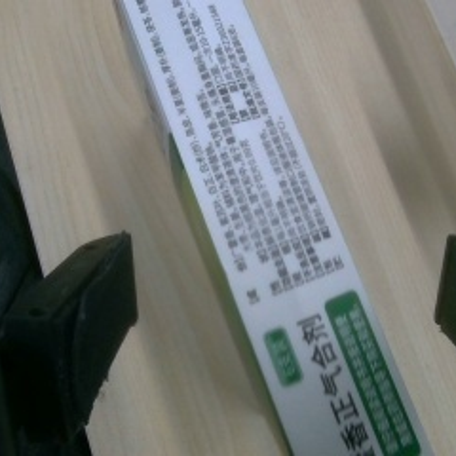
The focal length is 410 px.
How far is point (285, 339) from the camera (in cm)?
8.5
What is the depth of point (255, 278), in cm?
8.6
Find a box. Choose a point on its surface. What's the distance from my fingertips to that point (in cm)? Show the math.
Where the fingertips would meet: pixel (280, 251), depth ≈ 11.2 cm
Box: pixel (265, 219), depth ≈ 8.8 cm
Ahead = object depth - fingertip depth = 8.8 - 11.2 = -2.4 cm
Right of the fingertips ≈ -0.5 cm
Down from the fingertips ≈ -0.8 cm
Total distance = sqrt(ahead^2 + right^2 + down^2) = sqrt((-2.4)^2 + (-0.5)^2 + (-0.8)^2) = 2.6 cm
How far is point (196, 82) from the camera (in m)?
0.090
